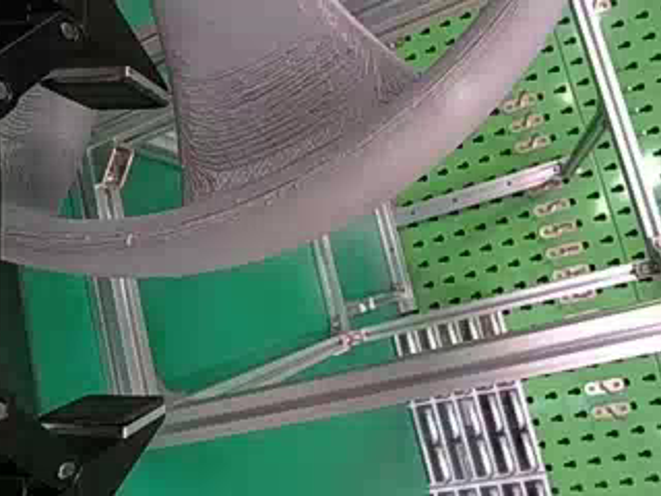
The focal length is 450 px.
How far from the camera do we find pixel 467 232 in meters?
1.013

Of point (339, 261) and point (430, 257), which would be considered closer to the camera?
point (339, 261)

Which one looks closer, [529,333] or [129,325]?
[529,333]

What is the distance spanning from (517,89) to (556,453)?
81.9 centimetres

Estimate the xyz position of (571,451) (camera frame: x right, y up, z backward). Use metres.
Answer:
(0.521, -0.442, -0.910)

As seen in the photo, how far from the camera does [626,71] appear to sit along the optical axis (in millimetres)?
904

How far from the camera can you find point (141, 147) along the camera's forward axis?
0.321 meters

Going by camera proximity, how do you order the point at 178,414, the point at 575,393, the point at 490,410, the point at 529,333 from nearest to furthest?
the point at 529,333
the point at 178,414
the point at 490,410
the point at 575,393

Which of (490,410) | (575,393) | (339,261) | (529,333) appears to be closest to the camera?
(529,333)

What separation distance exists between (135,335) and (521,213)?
34.88 inches

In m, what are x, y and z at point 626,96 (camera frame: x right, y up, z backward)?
(0.641, 0.330, -0.902)

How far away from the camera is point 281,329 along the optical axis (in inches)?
19.96

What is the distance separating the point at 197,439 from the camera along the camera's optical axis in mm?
266

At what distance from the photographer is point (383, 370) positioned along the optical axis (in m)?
0.225

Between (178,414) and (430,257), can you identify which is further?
(430,257)

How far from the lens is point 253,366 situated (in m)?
0.434

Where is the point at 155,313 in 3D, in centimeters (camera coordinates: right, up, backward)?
(-12.7, -4.8, -34.1)

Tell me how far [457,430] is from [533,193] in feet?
1.763

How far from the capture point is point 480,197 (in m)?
0.977

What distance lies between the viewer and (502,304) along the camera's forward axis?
55.8cm

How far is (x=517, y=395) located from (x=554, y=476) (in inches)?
10.96

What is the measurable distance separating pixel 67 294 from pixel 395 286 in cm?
81.3

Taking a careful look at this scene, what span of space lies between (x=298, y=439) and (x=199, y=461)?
0.163 meters
